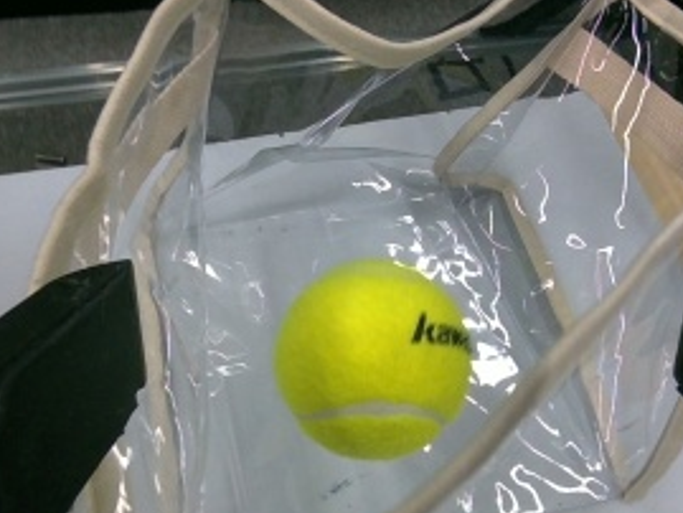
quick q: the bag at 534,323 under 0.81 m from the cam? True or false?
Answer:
True
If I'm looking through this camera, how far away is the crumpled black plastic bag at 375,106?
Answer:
Crumpled black plastic bag not found
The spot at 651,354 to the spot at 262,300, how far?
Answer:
Approx. 0.241 m
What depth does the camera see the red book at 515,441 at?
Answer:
No red book visible
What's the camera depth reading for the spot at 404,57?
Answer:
Approx. 0.194 m
